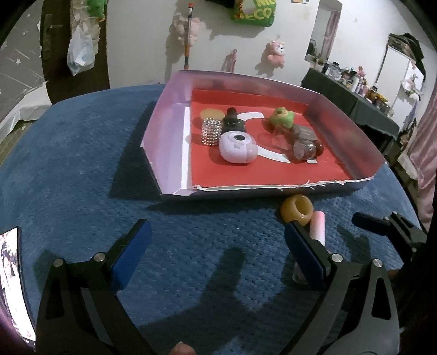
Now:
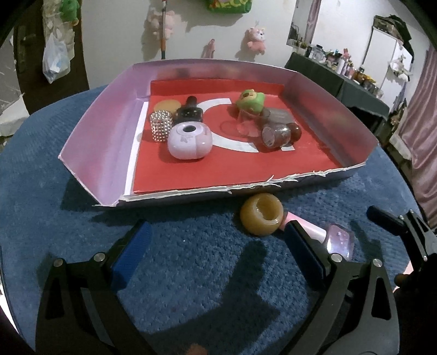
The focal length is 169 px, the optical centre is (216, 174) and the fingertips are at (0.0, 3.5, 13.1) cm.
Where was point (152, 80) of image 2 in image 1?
[193, 88]
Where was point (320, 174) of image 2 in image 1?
[340, 182]
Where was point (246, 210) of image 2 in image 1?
[285, 207]
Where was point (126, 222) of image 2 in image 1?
[184, 212]
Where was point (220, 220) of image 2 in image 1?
[265, 213]
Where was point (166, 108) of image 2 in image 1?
[215, 116]
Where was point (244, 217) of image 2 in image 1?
[284, 212]
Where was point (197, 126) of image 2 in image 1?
[245, 136]
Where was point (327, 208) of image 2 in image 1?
[342, 211]
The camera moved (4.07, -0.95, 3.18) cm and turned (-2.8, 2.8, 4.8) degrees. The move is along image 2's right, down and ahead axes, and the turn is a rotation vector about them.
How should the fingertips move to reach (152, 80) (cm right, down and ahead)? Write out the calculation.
Same point in image 1: (193, 88)
Lens distortion: too large to triangulate
Depth by eye: about 23.7 cm
Right of the camera: about -10.8 cm
Down from the camera: about -15.7 cm
From the fingertips = (right, down, depth) - fingertips = (-10.8, -15.7, 23.7) - (0.0, 3.5, 13.1) = (-10.8, -19.2, 10.6) cm
Between the fingers? no
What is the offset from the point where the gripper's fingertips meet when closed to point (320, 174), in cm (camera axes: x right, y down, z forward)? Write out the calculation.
Same point in image 1: (340, 182)
Lens distortion: large, but it mostly cancels out here
Corrected for the turn = (340, 182) rotated by (2.8, -2.8, -4.8) degrees = (328, 164)
Shift in y = 164 - 174 = -10 px
Pixels from centre = 164 - 174 = -10 px
Depth = (focal length * move down - pixels from centre * move ahead) / shift = (169 * (-0.95) - (-10) * 3.18) / (-10) = (-160.55 - (-31.8)) / (-10) = -128.75 / (-10) = 12.9 cm
Right of the camera: about 9.2 cm
Down from the camera: about 0.0 cm
From the fingertips = (right, down, depth) - fingertips = (9.2, 0.0, 12.9) - (0.0, 3.5, 13.1) = (9.2, -3.5, -0.2) cm
Between the fingers? no
